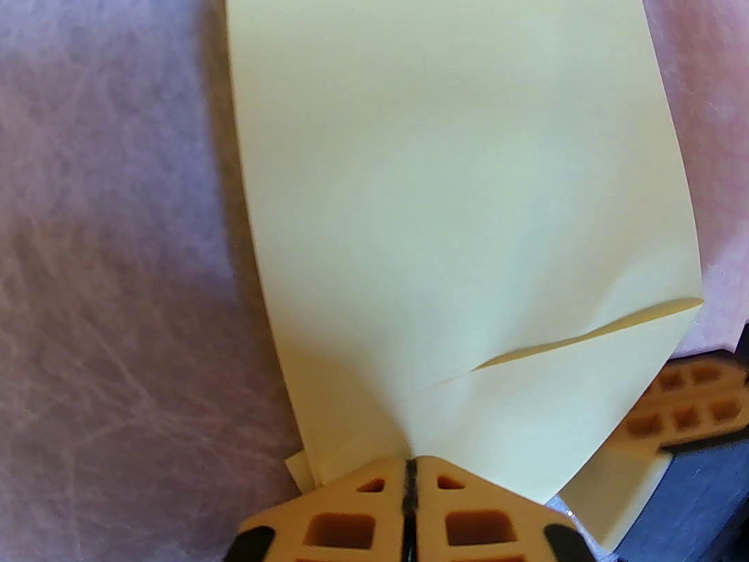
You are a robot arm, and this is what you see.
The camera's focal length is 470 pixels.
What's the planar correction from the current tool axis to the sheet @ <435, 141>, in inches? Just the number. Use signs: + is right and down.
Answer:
(0.5, -2.4)
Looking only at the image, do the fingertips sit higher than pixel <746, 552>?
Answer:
yes
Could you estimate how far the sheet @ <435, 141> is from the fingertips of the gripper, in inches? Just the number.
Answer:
2.5
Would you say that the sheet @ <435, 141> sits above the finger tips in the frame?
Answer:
yes
